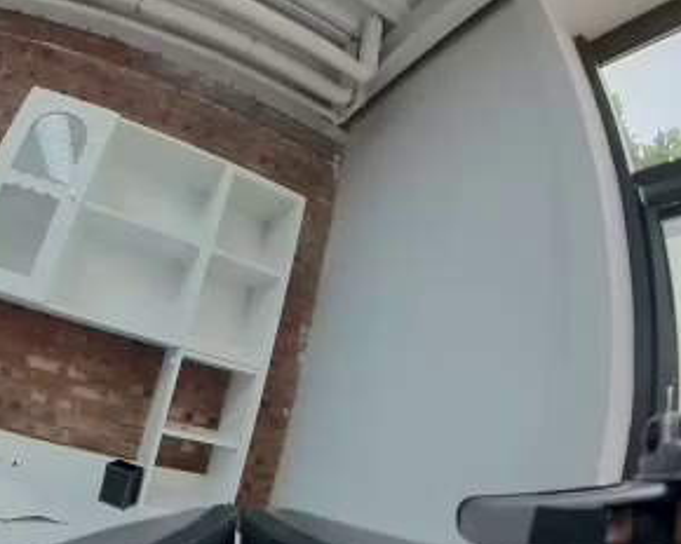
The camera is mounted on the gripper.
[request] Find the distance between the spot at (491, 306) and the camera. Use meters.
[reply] 1.01 meters
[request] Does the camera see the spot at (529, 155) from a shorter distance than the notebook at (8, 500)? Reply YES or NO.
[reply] NO
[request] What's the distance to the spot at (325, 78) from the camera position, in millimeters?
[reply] 1583 millimeters
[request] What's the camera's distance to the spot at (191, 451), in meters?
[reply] 1.14 meters
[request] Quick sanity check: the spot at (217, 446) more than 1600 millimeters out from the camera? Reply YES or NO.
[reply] NO
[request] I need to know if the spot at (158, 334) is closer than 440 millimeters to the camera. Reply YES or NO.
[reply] NO
